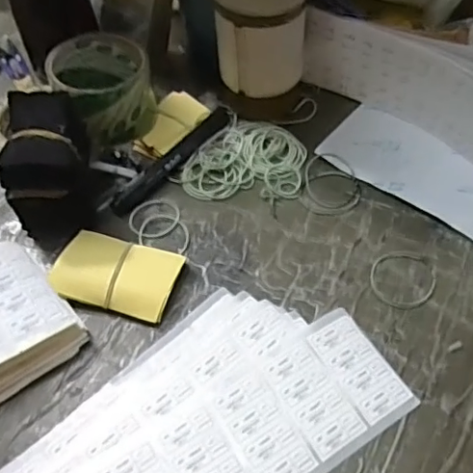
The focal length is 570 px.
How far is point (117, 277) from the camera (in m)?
0.45
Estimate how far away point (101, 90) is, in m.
0.50
